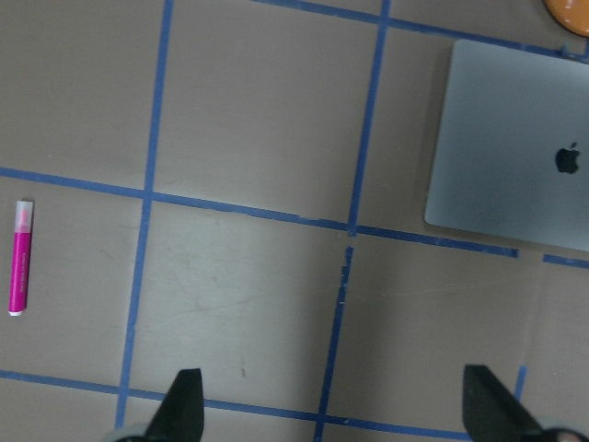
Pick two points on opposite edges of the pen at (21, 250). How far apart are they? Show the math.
Physical size ≈ 13.0 cm
Edge pixels: (16, 314), (25, 202)
Apparent size = √((25 - 16)² + (314 - 202)²) = 112 px
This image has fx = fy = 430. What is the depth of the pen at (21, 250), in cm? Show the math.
Depth = focal length × physical size / apparent size = 430 × 13.0 / 112 = 49.9 cm
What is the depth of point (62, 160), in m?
0.483
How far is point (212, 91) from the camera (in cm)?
48.3
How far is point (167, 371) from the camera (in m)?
0.513
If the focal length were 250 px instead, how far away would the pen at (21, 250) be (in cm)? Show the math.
Depth = focal length × physical size / apparent size = 250 × 13.0 / 112 = 29.0 cm
